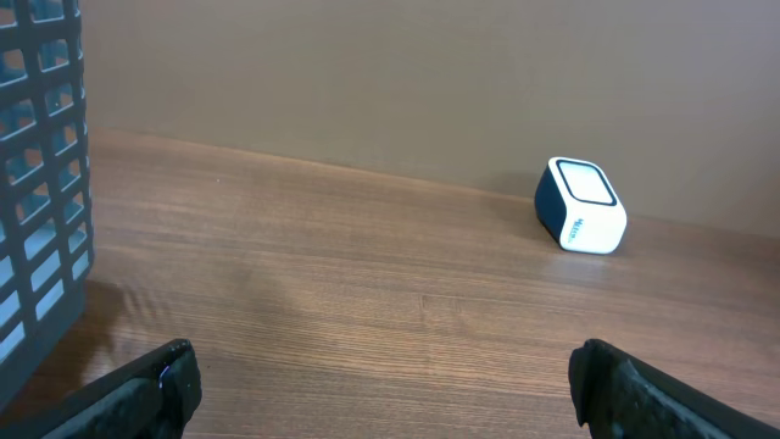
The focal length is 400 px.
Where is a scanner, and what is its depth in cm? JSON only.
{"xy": [580, 204], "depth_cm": 50.3}
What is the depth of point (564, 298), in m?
0.43
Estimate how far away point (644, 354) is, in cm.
37.5
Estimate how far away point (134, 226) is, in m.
0.40
